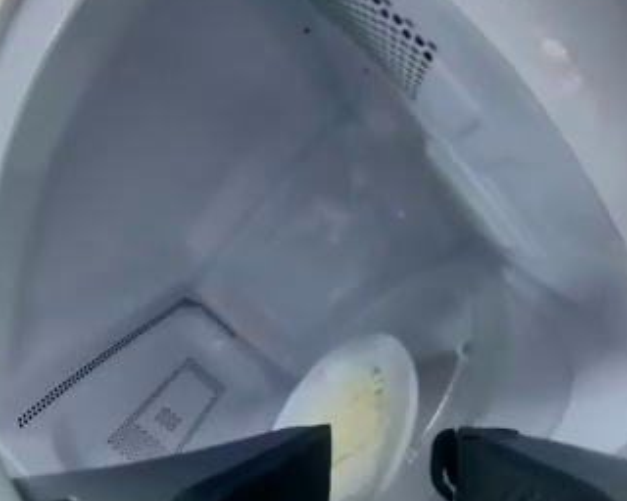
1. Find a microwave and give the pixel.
column 588, row 118
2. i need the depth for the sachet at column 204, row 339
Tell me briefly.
This image doesn't seem to have a sachet in it.
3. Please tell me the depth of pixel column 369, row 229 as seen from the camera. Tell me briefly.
That's 31.0 centimeters.
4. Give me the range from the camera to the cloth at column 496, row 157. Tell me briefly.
I can't tell, because I don't see any cloth.
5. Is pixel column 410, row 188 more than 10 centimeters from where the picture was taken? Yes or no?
yes
